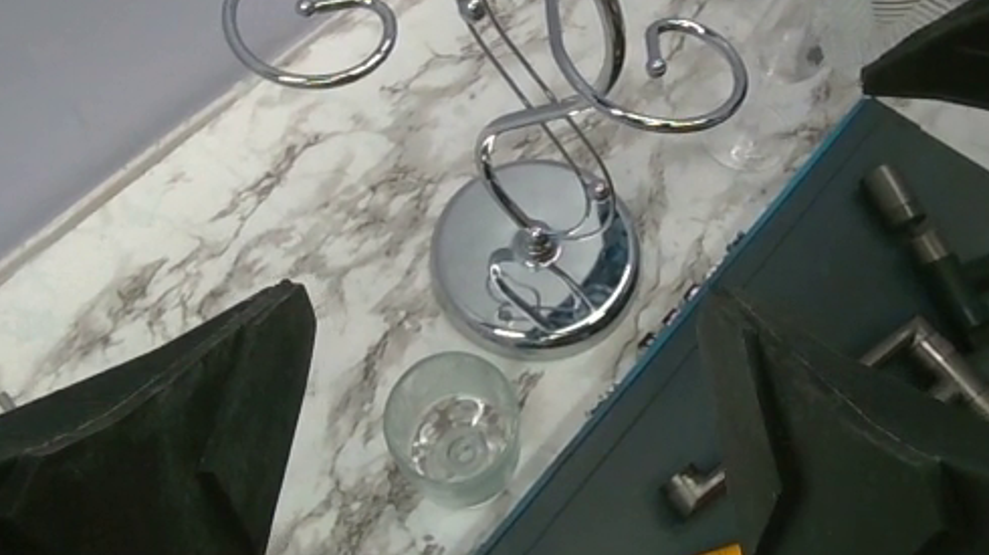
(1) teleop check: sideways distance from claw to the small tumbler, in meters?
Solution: I need to move sideways to line up with the small tumbler, and the move is 0.037 meters to the left.
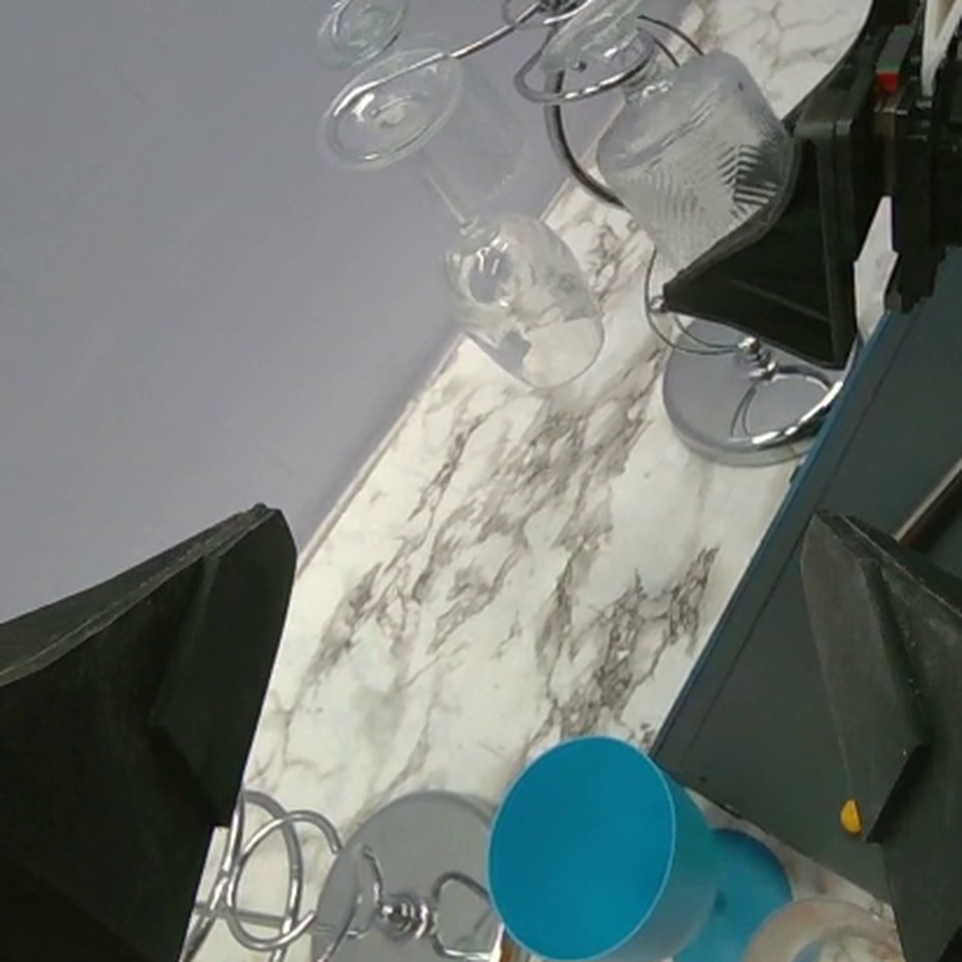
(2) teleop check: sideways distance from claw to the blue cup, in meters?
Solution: I need to move sideways to line up with the blue cup, and the move is 0.014 meters to the right.
